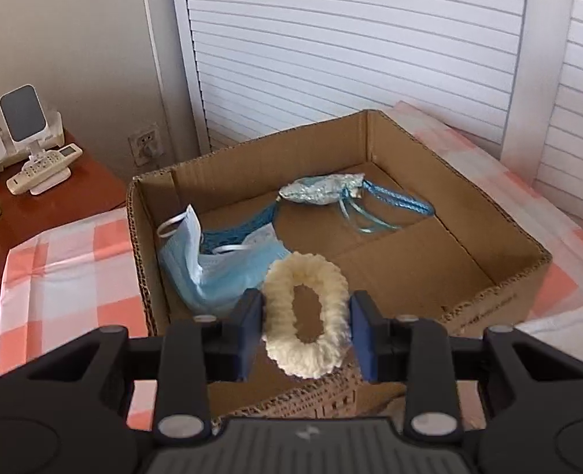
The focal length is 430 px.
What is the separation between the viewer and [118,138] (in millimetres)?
986

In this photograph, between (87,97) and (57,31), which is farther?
(87,97)

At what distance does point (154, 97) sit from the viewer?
100.2 cm

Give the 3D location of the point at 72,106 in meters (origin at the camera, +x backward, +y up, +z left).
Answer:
(-0.841, 0.281, 0.496)

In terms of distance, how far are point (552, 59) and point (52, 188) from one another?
0.693 metres

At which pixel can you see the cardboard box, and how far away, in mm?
(515, 237), 272 mm

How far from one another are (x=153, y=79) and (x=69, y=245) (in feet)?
2.275

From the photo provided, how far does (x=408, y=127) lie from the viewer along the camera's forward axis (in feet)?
1.702

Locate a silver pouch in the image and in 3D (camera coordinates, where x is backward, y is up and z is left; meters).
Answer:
(321, 190), at (-0.380, 0.042, -0.027)

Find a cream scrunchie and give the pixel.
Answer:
(306,322)

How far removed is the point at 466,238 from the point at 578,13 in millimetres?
263

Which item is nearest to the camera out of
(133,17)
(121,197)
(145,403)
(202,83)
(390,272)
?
(145,403)

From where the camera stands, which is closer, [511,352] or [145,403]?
[511,352]

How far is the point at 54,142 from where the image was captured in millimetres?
666

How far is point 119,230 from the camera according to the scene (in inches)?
16.60

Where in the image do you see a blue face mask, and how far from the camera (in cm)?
[207,266], 27.7 cm

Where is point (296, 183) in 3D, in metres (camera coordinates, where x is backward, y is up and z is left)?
(-0.397, 0.050, -0.004)

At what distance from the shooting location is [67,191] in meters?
0.580

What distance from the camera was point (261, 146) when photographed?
1.282ft

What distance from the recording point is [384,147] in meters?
0.414

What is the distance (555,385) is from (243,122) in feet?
3.060
